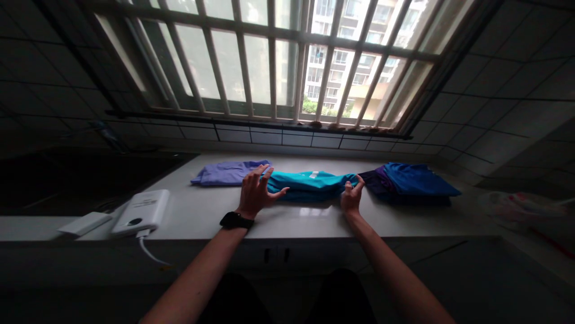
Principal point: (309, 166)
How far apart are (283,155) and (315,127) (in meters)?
0.24

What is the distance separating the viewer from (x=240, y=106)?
0.60m

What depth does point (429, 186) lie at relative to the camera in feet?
1.50

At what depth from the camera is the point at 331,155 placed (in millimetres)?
793

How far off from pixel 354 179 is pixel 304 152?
1.267ft

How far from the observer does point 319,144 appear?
0.73 meters

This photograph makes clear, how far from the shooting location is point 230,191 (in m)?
0.46

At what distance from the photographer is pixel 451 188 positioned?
1.539 ft

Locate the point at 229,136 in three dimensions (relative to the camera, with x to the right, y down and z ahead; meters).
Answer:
(-0.377, -0.189, 0.669)

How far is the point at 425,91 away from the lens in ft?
1.91

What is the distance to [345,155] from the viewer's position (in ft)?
2.59

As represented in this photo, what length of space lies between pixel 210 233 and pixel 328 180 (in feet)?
1.14

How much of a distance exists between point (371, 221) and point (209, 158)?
71.5cm

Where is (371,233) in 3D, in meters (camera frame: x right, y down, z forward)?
(0.142, 0.200, 0.320)

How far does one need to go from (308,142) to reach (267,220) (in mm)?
508

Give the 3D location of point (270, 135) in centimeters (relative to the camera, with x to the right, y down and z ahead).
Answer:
(-18.7, -19.4, 68.4)

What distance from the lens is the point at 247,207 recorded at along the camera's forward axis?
33.9cm
